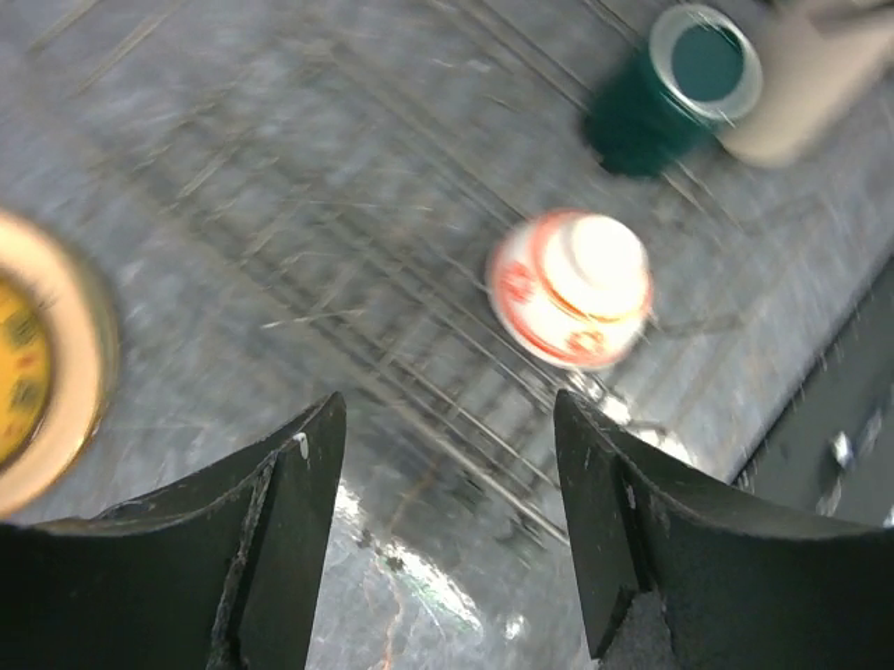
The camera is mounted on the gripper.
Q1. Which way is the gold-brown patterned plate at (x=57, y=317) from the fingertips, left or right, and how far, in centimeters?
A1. It comes to 23.8cm to the left.

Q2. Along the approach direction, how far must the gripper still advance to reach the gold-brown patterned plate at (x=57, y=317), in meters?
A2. The gold-brown patterned plate at (x=57, y=317) is 0.138m ahead.

